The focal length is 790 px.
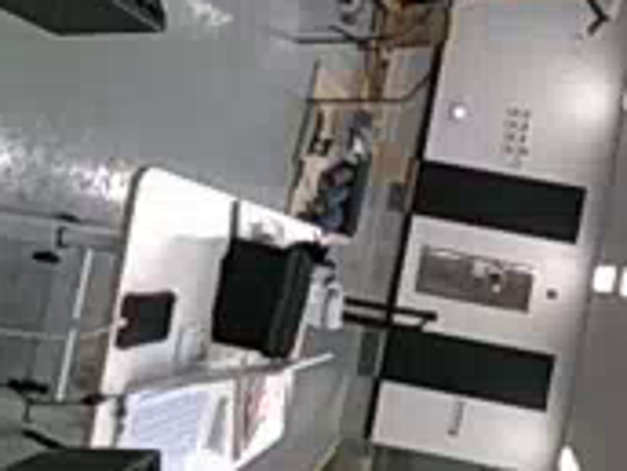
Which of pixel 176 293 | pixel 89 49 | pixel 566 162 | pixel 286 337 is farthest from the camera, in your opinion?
pixel 566 162

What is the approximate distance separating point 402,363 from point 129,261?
7.993 meters

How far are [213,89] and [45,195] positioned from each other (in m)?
1.174

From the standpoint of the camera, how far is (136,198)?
1.148m

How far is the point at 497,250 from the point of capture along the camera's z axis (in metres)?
8.588

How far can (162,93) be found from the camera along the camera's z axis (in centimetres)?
287.3

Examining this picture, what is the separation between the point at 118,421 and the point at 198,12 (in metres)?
2.183

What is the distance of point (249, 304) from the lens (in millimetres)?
1500

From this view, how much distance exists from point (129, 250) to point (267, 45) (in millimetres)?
2817

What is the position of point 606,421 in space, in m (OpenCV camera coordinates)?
(2.697, 1.719, 6.925)

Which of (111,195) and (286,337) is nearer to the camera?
(286,337)

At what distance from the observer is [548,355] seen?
857.3 cm

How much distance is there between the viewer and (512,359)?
341.66 inches

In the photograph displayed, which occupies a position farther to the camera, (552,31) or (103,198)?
(552,31)

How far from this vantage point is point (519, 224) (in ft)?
28.024

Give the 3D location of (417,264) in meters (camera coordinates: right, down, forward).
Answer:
(1.179, 0.325, 8.760)

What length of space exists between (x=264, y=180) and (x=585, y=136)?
18.088ft

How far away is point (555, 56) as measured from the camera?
848.3 cm

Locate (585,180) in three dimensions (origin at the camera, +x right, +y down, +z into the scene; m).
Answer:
(3.013, -0.612, 8.415)

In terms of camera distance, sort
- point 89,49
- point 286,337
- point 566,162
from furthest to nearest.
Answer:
point 566,162
point 89,49
point 286,337

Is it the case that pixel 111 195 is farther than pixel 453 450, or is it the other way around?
pixel 453 450

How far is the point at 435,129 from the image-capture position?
875.6 centimetres

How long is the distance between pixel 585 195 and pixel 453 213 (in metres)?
1.472
